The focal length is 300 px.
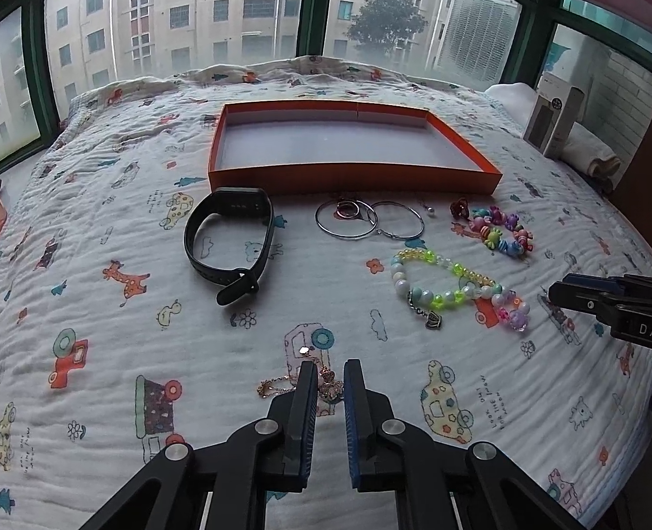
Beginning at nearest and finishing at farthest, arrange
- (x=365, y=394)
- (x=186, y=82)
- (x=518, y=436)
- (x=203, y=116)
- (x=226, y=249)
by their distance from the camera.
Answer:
(x=365, y=394)
(x=518, y=436)
(x=226, y=249)
(x=203, y=116)
(x=186, y=82)

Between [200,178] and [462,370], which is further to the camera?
[200,178]

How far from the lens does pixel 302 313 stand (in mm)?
174

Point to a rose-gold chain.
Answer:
(283, 385)

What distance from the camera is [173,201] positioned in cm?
24.0

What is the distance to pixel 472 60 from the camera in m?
0.619

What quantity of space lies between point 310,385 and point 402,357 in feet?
0.270

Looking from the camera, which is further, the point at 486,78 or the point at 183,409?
the point at 486,78

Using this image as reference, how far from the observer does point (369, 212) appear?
24.8 centimetres

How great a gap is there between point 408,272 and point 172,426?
0.178 m

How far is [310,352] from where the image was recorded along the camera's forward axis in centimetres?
15.7

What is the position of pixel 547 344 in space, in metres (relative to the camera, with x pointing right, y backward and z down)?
(0.163, -0.169, 0.055)

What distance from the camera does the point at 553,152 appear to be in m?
0.463

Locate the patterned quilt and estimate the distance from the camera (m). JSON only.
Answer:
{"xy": [90, 293], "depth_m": 0.166}

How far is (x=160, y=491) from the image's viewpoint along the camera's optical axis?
1.67 inches

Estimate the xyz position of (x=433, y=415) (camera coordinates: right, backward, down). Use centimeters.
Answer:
(5.7, -13.5, 7.9)

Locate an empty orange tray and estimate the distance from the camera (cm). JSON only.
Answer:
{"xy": [353, 178], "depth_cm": 25.4}

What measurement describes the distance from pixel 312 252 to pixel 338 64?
20.97 inches

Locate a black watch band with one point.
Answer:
[227,239]

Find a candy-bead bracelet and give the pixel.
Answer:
(501,232)

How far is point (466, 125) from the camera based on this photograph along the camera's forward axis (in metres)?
0.472

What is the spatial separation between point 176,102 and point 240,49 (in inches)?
8.12
